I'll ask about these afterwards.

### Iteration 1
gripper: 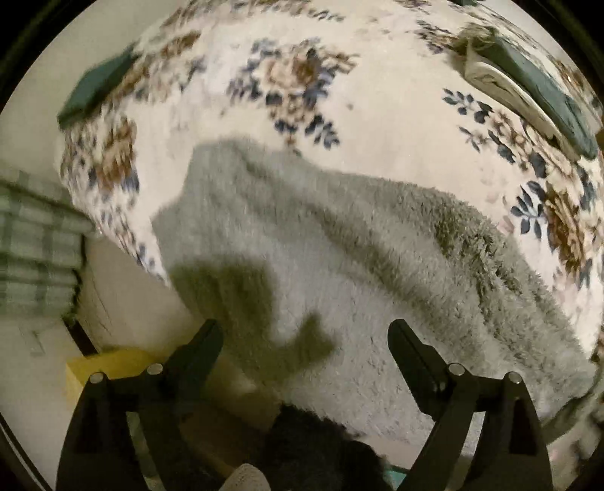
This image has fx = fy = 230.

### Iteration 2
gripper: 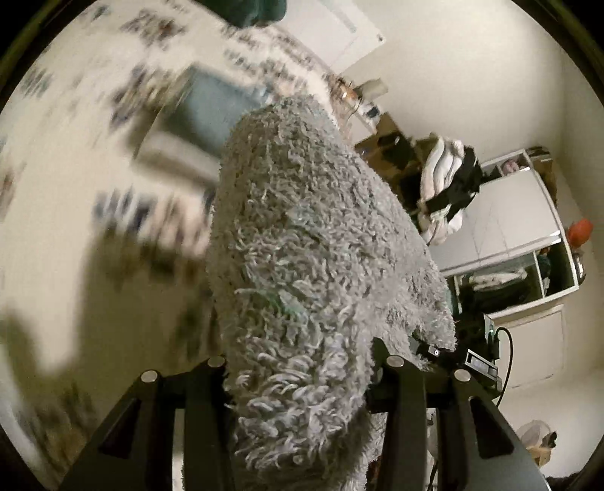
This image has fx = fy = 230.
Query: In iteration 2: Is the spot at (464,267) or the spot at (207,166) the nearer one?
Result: the spot at (207,166)
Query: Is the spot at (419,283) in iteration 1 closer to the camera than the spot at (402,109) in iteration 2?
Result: yes
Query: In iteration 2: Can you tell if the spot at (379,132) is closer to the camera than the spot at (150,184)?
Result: no
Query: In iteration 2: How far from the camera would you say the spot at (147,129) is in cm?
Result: approximately 23.5 cm
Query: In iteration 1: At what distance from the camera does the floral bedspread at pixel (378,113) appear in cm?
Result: approximately 23.7 cm
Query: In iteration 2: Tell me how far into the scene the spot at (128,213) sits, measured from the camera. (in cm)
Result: approximately 20.8 cm
